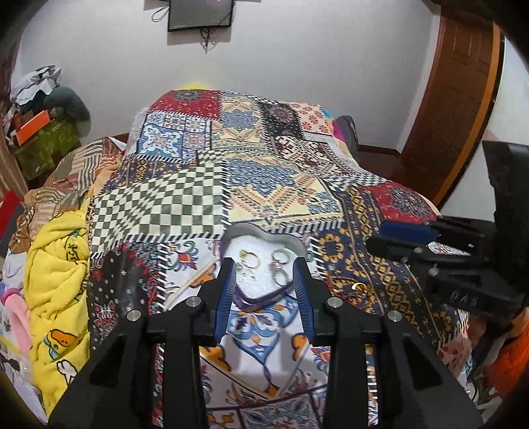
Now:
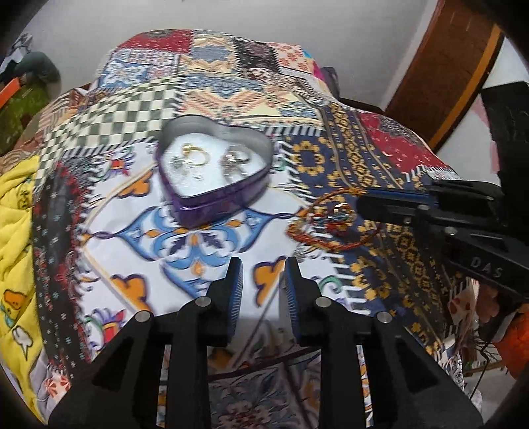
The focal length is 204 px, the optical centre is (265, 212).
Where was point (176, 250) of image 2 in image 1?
[240, 327]
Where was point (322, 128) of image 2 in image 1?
[343, 219]
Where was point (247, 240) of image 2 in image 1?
[288, 319]
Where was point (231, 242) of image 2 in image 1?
[277, 321]
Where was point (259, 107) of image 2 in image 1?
[292, 206]
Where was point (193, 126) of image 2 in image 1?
[244, 231]
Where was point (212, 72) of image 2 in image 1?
[243, 143]
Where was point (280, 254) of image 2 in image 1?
hidden
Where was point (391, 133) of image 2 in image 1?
[401, 209]
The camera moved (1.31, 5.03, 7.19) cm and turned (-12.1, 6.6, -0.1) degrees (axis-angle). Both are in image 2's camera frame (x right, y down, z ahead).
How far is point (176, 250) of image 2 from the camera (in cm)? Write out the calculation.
Same point in image 1: (240, 327)
Lens distortion: too large to triangulate
Depth by eye ≈ 12.5 cm
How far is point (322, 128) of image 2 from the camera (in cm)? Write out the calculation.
Same point in image 1: (343, 219)
Lens distortion: too large to triangulate
Depth by eye ≈ 22.6 cm
